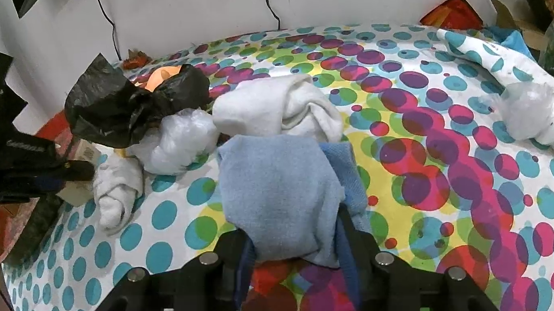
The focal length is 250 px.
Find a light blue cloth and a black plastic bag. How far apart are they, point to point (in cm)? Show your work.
Light blue cloth: at (280, 189), depth ≈ 10.5 cm
Black plastic bag: at (108, 111), depth ≈ 12.8 cm
Gap across the image ≈ 12.3 cm
Depth gap = 12.8 - 10.5 = 2.3 cm
Total distance = sqrt(gap across the image^2 + depth gap^2) = sqrt(12.3^2 + 2.3^2) = 12.5 cm
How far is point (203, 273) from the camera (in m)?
0.067
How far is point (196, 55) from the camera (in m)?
0.353
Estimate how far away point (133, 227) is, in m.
0.157
